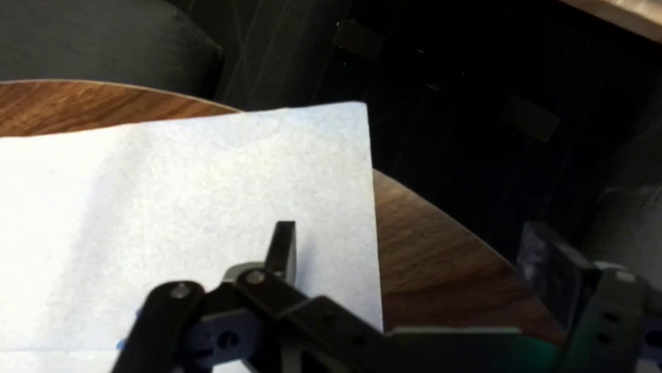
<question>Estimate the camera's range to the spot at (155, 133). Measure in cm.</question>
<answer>21.9 cm</answer>
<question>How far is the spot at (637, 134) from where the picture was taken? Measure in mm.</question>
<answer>1078 mm</answer>
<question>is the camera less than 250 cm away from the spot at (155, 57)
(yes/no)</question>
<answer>yes</answer>
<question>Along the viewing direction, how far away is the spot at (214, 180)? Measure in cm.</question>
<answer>21.4 cm</answer>
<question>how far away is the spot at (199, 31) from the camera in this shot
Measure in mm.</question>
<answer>1113 mm</answer>
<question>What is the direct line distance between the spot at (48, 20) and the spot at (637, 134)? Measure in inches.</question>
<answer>58.6 in</answer>
